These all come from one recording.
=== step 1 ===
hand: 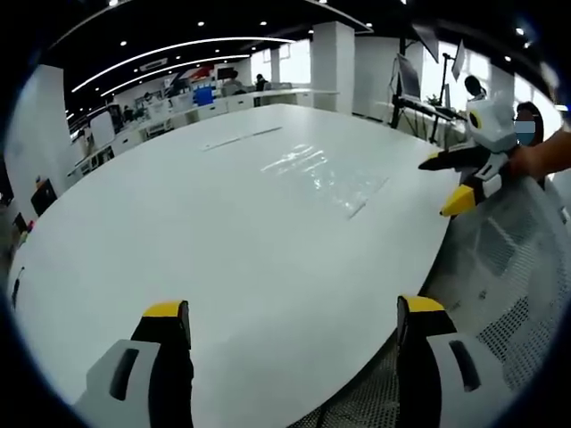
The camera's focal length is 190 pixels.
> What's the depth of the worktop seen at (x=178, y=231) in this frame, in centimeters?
23.9cm
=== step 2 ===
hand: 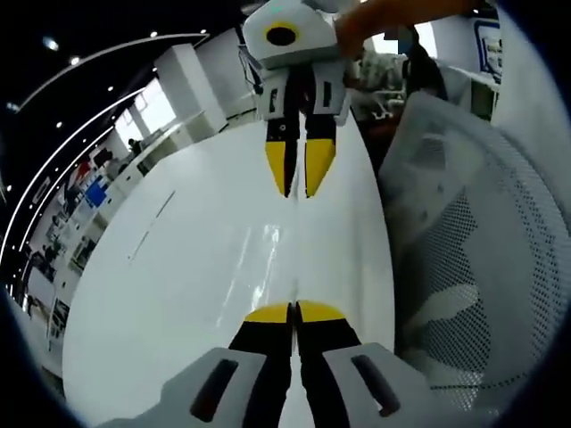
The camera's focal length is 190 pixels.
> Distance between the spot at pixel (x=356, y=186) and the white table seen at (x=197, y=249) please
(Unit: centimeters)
30.7cm
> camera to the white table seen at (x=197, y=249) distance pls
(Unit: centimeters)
31.9cm
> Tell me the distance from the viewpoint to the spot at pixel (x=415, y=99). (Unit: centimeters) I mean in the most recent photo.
18.7cm
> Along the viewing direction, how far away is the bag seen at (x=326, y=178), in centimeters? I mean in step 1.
33.9cm
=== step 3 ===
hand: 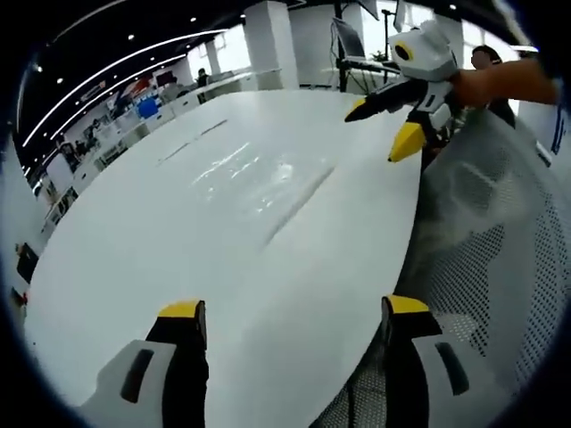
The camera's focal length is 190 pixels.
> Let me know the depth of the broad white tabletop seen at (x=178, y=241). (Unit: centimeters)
22.7cm
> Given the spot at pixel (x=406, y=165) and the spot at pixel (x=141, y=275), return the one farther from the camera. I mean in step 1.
the spot at pixel (x=406, y=165)
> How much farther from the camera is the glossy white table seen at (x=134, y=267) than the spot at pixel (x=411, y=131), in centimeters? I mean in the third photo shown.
5.9cm
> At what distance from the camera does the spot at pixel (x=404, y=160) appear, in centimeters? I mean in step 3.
29.2cm
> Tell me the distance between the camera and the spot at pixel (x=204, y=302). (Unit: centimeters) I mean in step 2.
23.8cm
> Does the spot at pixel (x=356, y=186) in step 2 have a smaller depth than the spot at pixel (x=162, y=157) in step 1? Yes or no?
yes
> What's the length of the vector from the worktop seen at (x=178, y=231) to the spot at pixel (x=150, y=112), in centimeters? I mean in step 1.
240.6cm
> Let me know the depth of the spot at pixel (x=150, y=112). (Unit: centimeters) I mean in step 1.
156.8cm
